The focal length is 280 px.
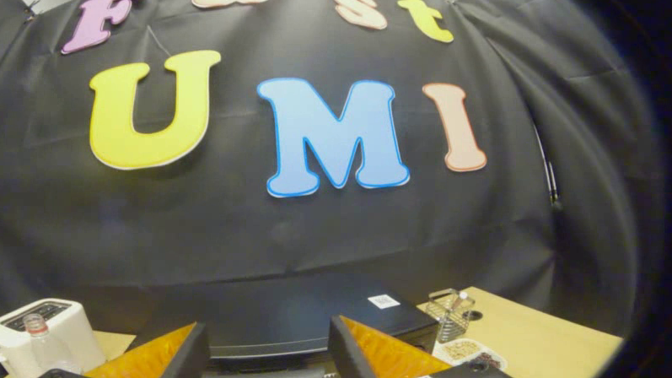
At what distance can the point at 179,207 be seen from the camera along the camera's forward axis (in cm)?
50.5

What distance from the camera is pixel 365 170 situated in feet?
2.128

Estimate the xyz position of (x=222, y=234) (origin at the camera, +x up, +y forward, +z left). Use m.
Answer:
(-0.111, 0.533, 0.242)

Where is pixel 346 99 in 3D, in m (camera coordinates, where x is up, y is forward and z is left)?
(0.258, 0.668, -0.037)

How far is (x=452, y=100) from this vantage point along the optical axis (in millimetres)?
812

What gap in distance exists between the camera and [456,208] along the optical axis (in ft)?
2.449

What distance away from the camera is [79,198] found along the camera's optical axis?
0.406 meters

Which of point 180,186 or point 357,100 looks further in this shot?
point 357,100

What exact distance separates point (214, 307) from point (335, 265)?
13.12 inches

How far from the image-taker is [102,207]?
1.415 ft

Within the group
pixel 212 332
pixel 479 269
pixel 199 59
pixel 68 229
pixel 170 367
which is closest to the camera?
pixel 170 367

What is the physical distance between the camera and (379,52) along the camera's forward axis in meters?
0.750

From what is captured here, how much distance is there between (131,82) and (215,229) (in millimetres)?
480

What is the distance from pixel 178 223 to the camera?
50.1 cm

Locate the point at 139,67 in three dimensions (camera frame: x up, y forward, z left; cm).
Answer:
(37.4, 49.1, 46.8)

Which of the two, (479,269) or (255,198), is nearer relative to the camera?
(255,198)

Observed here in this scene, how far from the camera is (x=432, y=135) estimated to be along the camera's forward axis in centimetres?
75.1

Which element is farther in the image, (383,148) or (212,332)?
(383,148)

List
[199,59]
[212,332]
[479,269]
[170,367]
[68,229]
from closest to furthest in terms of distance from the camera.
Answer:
1. [170,367]
2. [212,332]
3. [68,229]
4. [199,59]
5. [479,269]

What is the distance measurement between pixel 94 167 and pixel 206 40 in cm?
48.1

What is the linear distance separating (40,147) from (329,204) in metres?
0.767

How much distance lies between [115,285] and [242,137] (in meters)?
0.506

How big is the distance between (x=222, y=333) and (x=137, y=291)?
0.393 metres
